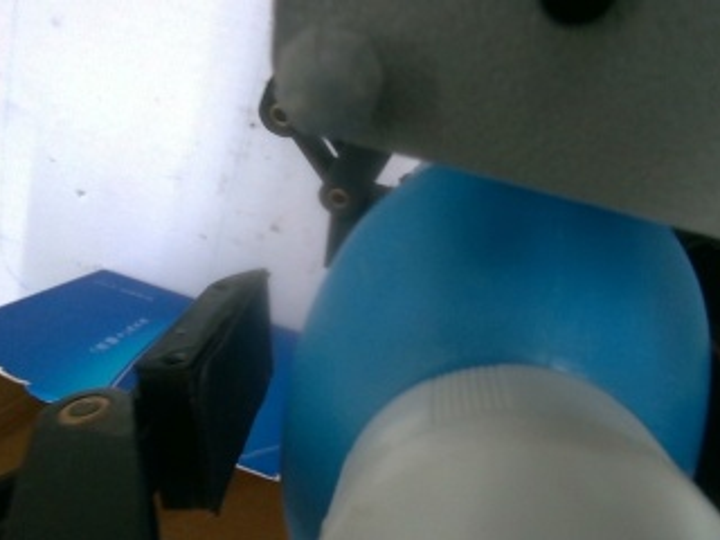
Q: Estimate the camera's range to pixel (52,217). Round it.
A: Roughly 16 inches from the viewpoint.
Q: From pixel (52,217), how far is pixel (399,412)? Round it.
A: Around 17 inches.
Q: Is pixel (448,194) nearer than 5 inches to the camera or not?
A: yes
Q: Say which is more distant from the camera: pixel (79,48) or pixel (399,412).
A: Pixel (79,48) is further.
Q: What's the camera's distance to pixel (588,390)? Round it.
A: Looks like 2 inches.
Q: I'd like the distance from the camera to pixel (196,212). Round it.
A: Roughly 15 inches from the viewpoint.
